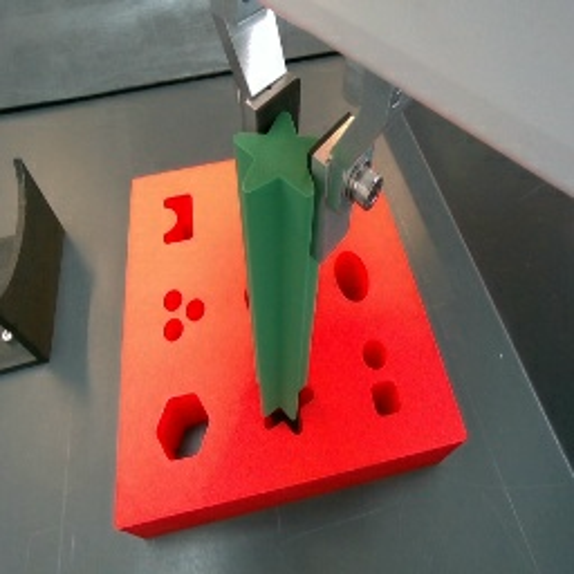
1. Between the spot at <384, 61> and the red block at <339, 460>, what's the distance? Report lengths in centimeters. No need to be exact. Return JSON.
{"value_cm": 19}
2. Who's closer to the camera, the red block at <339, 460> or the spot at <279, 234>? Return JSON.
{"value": "spot at <279, 234>"}
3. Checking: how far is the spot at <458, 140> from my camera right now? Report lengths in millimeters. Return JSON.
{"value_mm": 355}
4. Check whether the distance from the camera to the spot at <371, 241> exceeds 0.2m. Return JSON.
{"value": true}
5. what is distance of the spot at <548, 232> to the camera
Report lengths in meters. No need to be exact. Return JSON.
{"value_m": 0.27}
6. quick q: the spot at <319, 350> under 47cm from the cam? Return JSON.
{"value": true}
